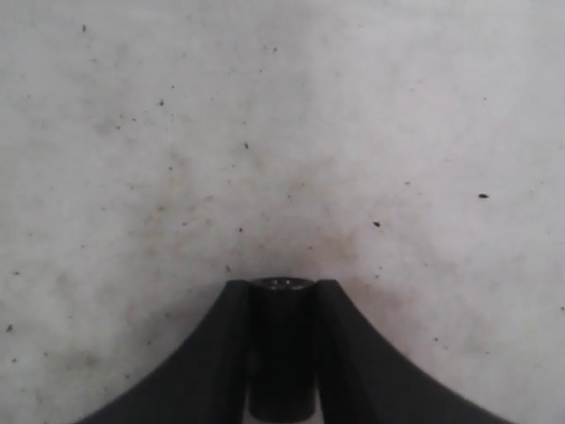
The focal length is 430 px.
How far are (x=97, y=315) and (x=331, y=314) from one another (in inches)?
2.53

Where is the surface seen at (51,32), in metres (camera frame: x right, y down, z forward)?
(-0.064, -0.044, 0.120)

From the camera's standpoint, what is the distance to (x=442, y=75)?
131 mm

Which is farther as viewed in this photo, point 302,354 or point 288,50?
point 288,50

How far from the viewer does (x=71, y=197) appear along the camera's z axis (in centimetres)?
11.8

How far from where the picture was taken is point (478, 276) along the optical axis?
12.9 cm

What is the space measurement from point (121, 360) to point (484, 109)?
0.126 m

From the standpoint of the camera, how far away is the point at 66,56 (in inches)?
4.72

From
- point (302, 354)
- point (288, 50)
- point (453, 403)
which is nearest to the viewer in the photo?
point (453, 403)

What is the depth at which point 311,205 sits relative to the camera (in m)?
0.125

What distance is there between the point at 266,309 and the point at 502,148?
0.086 meters

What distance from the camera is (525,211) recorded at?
131mm

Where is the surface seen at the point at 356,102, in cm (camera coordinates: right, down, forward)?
(2.2, -2.6, 12.7)

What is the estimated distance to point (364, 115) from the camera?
0.418ft

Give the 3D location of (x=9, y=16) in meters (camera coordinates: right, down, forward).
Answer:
(-0.075, -0.048, 0.119)

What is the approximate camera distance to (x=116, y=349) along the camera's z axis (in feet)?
0.384

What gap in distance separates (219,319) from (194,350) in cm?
1.2

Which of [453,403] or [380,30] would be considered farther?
[380,30]

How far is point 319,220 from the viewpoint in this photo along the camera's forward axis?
0.125 meters

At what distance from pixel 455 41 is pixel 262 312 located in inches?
3.84

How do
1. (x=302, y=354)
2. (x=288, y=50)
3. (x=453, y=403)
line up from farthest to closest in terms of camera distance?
(x=288, y=50)
(x=302, y=354)
(x=453, y=403)

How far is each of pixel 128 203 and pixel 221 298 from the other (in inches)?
1.54

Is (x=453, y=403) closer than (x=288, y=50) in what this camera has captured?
Yes
